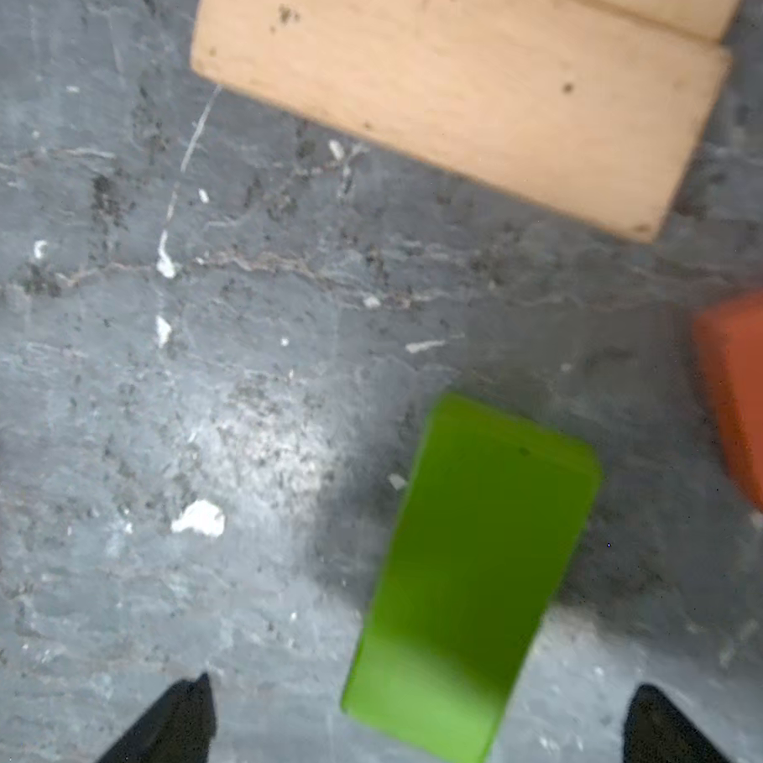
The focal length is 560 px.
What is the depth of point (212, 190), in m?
0.105
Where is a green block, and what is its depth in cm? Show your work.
Pixel: (472, 573)
Opposite edges: (387, 552), (544, 613)
Span in pixels = sqrt((544 - 387)**2 + (613 - 552)**2) = 168 px
True span ~ 2.8 cm
Distance = focal length * true span / span in pixels = 560 * 2.8 / 168 = 9.3 cm
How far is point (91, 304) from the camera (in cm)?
11.6
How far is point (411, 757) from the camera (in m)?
0.126
